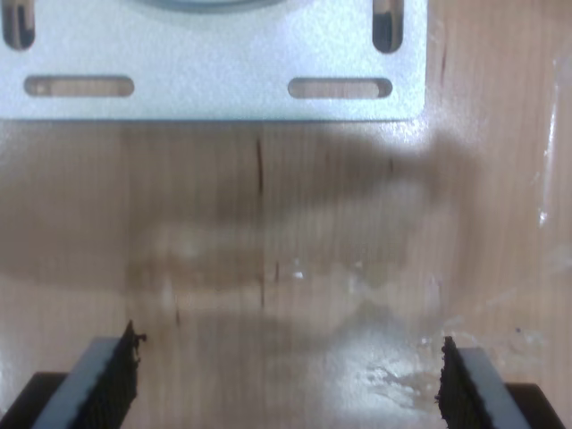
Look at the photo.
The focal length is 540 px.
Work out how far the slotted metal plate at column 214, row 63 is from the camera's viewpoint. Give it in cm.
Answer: 17.6 centimeters
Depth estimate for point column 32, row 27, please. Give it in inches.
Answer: 6.7 inches
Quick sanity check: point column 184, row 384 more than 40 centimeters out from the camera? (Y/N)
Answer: N
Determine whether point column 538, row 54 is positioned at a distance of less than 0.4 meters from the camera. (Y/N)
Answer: Y
